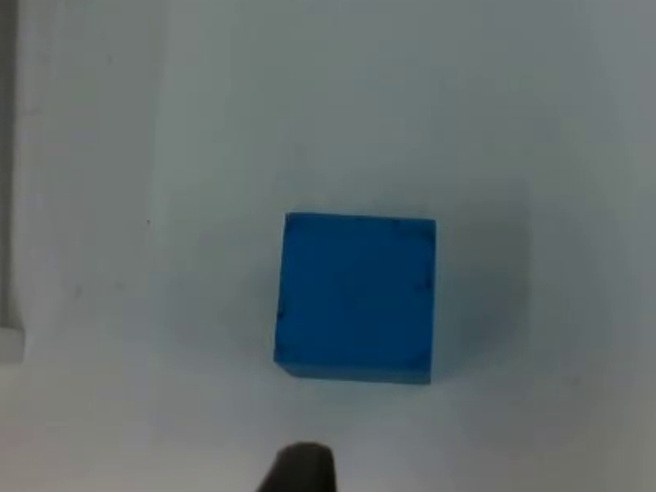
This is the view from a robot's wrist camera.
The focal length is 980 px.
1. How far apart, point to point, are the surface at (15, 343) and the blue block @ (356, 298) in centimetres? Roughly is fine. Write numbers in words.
fourteen centimetres
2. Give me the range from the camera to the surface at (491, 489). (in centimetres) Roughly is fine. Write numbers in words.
thirty-four centimetres
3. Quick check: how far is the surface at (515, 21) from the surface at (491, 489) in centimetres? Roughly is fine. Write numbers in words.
eighteen centimetres
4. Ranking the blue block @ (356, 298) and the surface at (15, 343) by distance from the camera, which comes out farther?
the surface at (15, 343)
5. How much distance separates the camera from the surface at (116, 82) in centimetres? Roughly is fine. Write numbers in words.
forty centimetres
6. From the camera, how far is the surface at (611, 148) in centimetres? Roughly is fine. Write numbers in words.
thirty-seven centimetres
